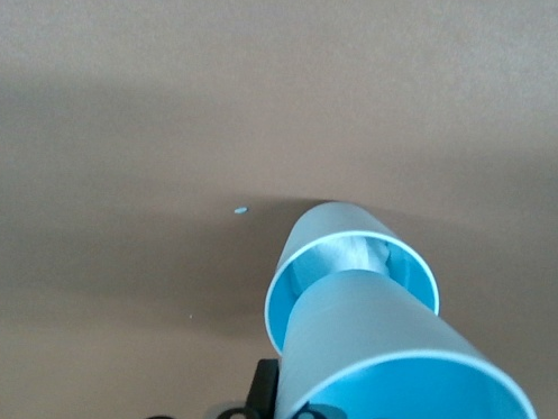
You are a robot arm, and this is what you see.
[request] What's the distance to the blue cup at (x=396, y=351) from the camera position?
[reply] 0.109 m
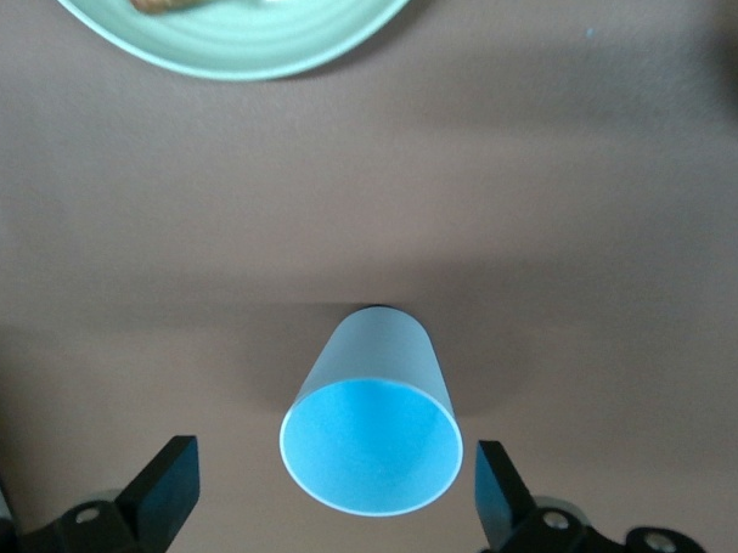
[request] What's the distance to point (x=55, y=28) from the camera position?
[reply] 0.218 m
